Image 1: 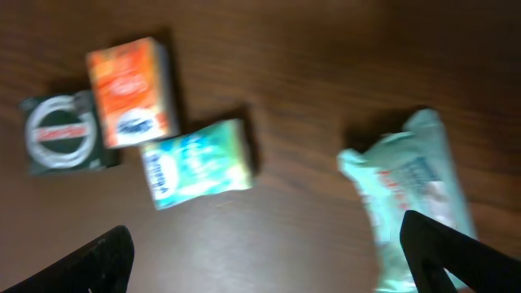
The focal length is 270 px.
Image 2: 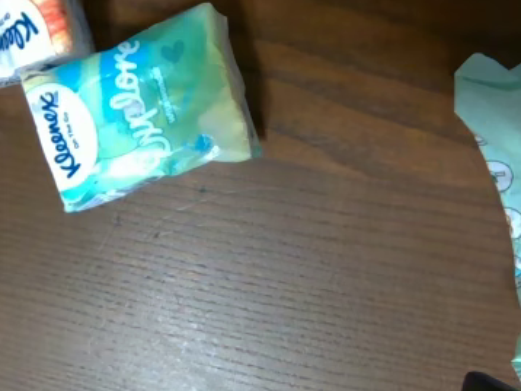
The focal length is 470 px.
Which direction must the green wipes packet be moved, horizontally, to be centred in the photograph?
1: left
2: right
2
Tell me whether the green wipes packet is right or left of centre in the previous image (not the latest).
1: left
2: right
2
